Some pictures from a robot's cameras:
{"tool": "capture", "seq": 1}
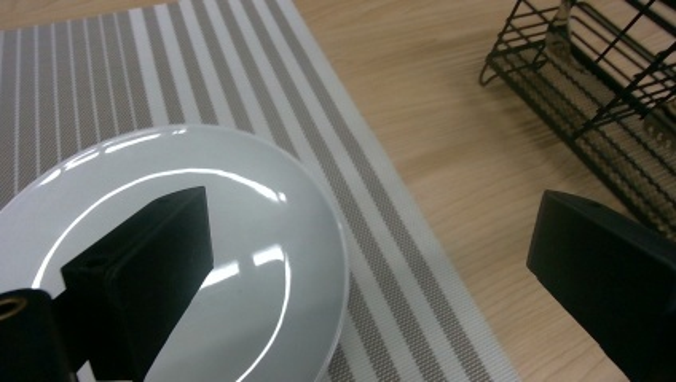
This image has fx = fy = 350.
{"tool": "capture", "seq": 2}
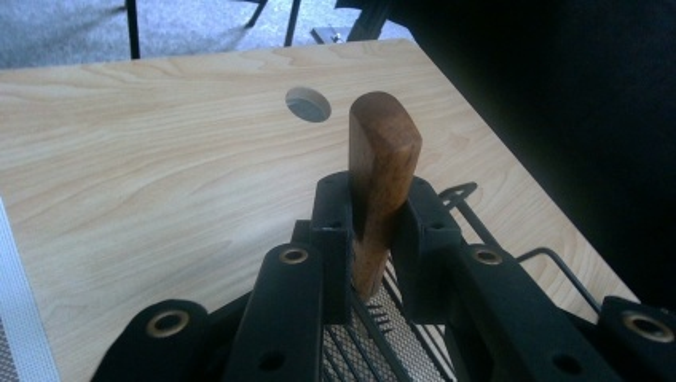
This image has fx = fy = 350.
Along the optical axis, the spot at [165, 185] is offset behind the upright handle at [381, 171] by 6.9 inches.
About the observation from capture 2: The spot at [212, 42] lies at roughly 48.2 inches from the camera.
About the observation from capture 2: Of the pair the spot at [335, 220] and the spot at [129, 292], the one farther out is the spot at [129, 292].
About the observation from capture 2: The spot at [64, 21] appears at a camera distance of 40.4 inches.
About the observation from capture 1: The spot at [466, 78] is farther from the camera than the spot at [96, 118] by 2.0 inches.
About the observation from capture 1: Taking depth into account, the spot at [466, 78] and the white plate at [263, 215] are 8.5 inches apart.
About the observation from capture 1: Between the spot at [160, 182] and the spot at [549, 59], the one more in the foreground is the spot at [160, 182].
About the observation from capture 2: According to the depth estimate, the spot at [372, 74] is 17.1 inches from the camera.
